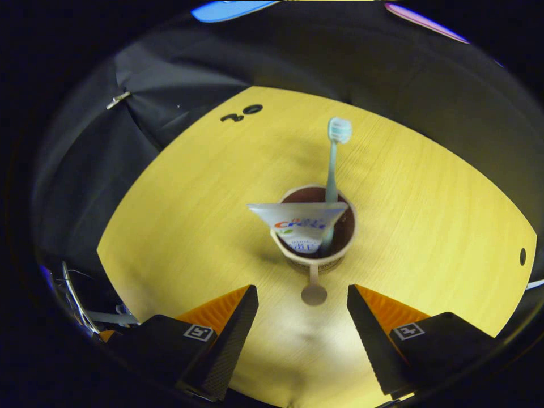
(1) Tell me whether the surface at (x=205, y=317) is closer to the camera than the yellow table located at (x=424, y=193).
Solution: Yes.
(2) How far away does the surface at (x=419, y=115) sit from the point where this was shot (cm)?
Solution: 23.8
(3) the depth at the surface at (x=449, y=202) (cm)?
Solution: 21.5
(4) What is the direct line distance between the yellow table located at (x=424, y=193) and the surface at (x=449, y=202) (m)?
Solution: 0.063
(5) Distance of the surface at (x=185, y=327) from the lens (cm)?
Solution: 6.8
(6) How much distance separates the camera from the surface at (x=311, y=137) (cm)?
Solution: 34.3
